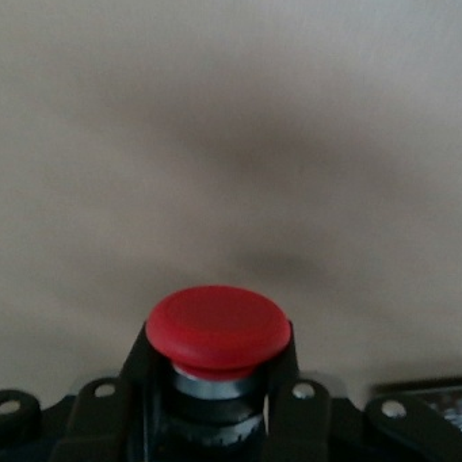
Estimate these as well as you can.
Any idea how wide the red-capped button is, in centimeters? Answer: 3.8 cm
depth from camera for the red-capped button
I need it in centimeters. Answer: 13.3 cm
